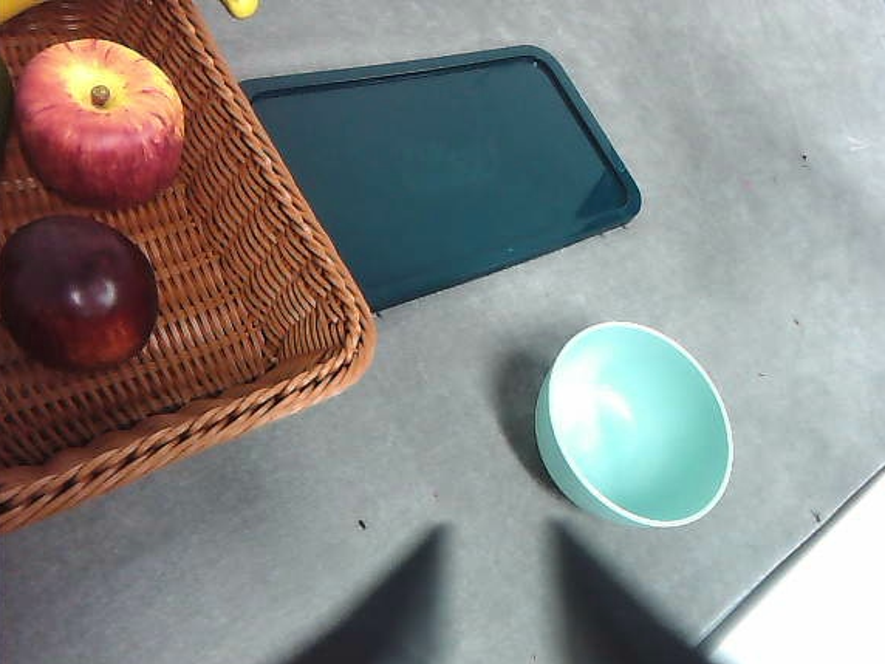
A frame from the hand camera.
Seen from the wrist camera, if a straight sideways move brings the gripper against the green fruit at [2, 81], which side of the green fruit at [2, 81], right or left, gets touched?
Right
Would you need to add to the basket at [263, 333]'s x-coordinate to reach the centre's x?
Yes
